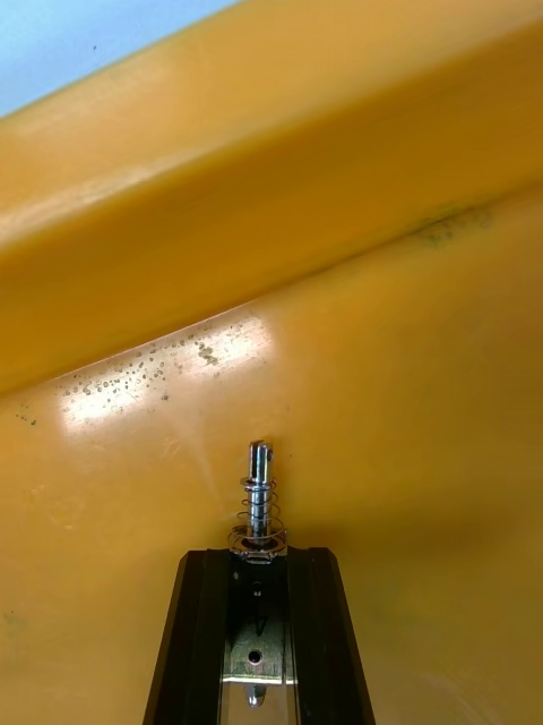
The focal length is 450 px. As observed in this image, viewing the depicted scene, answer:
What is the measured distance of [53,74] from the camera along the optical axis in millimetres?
122

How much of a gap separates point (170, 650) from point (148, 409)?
55 millimetres

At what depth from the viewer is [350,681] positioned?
0.07 meters

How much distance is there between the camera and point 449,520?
0.11 meters

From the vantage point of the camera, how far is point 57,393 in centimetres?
11.9

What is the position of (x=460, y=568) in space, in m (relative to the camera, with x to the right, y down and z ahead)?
(0.048, 0.052, 0.106)

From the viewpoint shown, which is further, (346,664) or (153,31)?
(153,31)

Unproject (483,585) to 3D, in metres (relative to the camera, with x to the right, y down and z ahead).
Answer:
(0.053, 0.056, 0.105)

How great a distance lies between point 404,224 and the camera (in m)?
0.10

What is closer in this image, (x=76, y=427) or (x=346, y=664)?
(x=346, y=664)

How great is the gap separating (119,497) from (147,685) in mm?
51

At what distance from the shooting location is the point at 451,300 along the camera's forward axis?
106 mm

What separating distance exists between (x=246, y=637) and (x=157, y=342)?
2.80 inches

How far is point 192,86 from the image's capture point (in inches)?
1.94

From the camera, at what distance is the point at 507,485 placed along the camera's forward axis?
10.5 centimetres

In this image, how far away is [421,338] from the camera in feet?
0.35

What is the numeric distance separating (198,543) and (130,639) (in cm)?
3.3

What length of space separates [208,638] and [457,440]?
0.07m

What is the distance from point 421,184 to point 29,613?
0.468ft

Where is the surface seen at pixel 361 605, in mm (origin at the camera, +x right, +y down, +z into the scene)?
(25, 63, 109)

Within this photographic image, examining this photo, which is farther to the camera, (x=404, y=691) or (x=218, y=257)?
(x=404, y=691)
